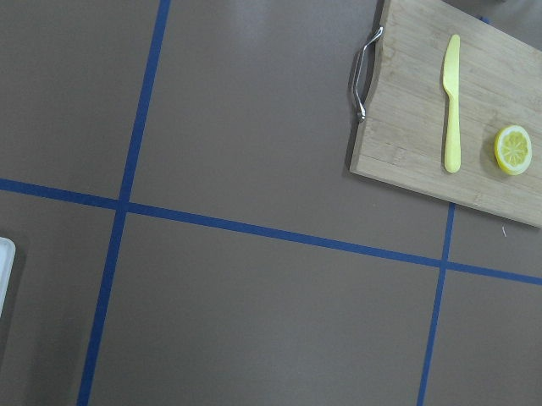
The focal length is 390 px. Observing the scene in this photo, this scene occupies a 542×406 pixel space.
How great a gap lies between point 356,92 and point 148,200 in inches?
10.48

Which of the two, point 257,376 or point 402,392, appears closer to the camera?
point 257,376

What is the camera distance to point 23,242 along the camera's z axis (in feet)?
1.18

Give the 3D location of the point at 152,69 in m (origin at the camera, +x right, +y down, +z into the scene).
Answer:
(-0.120, -0.136, 0.395)

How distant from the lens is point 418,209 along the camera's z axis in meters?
0.50

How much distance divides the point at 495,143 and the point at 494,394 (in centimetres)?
34.6

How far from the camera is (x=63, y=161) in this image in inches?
14.54

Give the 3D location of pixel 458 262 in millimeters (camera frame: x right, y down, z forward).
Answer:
(248, 76, 522)

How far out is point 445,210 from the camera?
514 mm

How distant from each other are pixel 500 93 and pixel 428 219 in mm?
197

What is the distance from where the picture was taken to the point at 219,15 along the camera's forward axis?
0.42 metres

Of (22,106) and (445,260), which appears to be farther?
(445,260)

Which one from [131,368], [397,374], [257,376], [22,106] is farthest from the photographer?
[397,374]

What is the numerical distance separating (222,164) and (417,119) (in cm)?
24.6

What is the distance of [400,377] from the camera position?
493 mm

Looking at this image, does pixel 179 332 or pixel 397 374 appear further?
pixel 397 374

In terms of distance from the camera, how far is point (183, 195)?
0.41 m

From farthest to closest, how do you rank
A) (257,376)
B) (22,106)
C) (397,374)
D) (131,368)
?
1. (397,374)
2. (257,376)
3. (131,368)
4. (22,106)

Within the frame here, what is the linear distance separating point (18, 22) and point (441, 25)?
0.47 meters

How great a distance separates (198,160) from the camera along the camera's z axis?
41.0 cm

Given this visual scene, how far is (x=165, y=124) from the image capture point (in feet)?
1.31

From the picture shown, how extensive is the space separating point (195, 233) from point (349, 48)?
0.28m

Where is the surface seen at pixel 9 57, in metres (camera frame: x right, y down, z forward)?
(-0.237, -0.135, 0.355)
